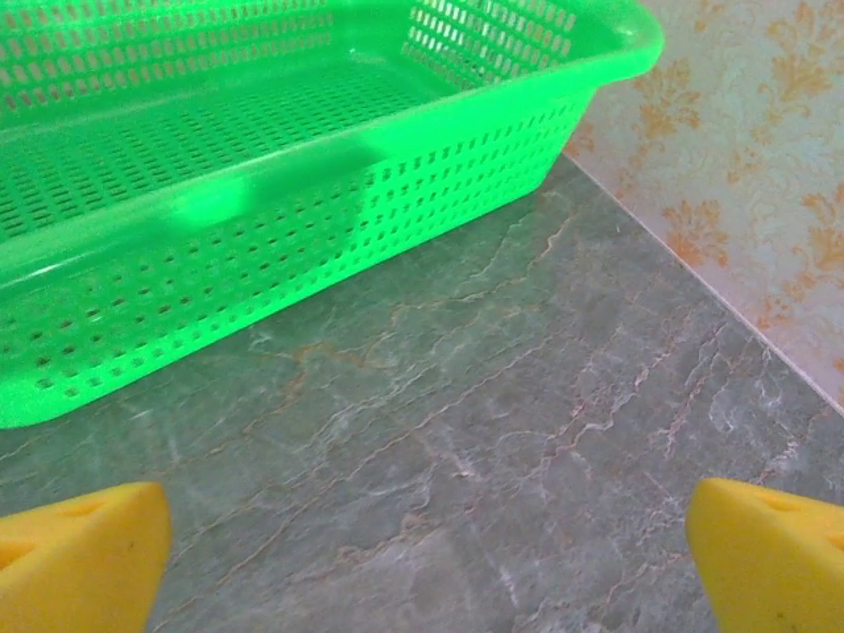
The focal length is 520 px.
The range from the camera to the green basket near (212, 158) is 29.1 centimeters.
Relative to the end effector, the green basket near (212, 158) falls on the left.
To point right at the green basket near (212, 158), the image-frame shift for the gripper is up.
